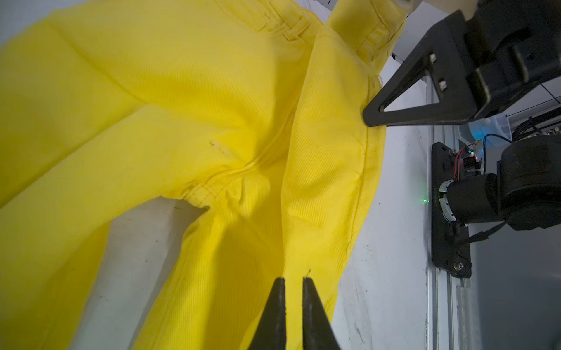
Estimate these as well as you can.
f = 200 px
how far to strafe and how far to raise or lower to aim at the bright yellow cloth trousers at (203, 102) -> 7.1 cm left and 6.3 cm up.
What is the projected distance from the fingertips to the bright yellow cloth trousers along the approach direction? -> Approximately 12.3 cm.
